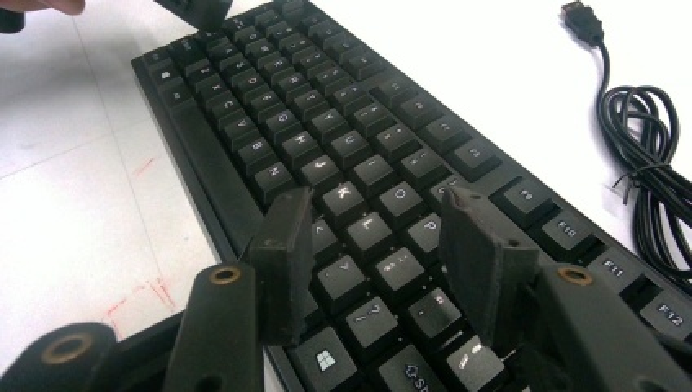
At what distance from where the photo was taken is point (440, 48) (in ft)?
0.78

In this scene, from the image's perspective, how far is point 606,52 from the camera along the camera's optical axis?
21.6 centimetres

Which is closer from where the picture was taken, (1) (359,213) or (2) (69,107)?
(1) (359,213)

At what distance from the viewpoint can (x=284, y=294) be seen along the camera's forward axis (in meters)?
0.07

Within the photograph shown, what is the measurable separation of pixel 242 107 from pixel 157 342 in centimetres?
15.5

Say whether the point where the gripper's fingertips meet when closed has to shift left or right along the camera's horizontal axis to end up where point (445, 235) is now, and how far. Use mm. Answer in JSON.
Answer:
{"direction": "right", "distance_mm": 18}

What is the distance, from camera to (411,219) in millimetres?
142

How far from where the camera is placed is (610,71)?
0.706 ft

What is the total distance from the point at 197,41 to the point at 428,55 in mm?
152

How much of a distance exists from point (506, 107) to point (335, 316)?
15.4 centimetres

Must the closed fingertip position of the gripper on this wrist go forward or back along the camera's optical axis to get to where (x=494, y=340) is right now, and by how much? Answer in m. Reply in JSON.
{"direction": "back", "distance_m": 0.039}

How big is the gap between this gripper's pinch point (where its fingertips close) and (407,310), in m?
0.04

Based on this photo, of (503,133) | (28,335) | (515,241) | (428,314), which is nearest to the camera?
(515,241)

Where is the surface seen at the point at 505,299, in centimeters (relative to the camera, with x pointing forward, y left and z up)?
(7.0, -3.2, -2.1)

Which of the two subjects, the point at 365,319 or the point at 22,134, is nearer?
the point at 365,319

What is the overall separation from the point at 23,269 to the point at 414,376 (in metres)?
0.18

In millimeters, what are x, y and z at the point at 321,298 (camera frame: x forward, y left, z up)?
(129, 9, -37)

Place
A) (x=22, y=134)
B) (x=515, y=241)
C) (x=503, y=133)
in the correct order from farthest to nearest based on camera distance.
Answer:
(x=22, y=134) > (x=503, y=133) > (x=515, y=241)

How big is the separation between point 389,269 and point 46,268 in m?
0.16

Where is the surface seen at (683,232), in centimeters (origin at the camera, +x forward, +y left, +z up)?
(14.4, -13.8, -1.5)

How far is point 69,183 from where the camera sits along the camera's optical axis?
19.0cm

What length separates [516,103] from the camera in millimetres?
203

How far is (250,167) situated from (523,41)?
7.87 inches

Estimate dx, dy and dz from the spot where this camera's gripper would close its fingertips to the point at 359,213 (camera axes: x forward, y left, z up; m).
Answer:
(0.033, 0.003, -0.001)

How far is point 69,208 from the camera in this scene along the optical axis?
0.592 feet

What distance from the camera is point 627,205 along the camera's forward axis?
162 mm

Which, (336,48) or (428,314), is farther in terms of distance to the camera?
(336,48)
